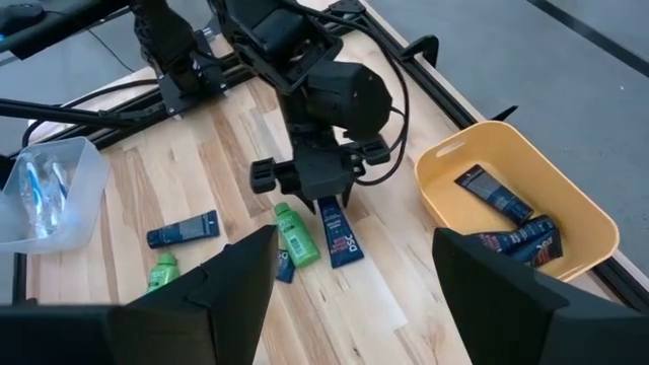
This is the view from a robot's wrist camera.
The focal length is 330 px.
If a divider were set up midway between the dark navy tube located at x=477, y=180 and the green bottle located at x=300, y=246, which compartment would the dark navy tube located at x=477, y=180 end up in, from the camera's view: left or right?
right

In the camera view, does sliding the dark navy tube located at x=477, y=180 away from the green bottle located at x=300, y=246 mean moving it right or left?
right

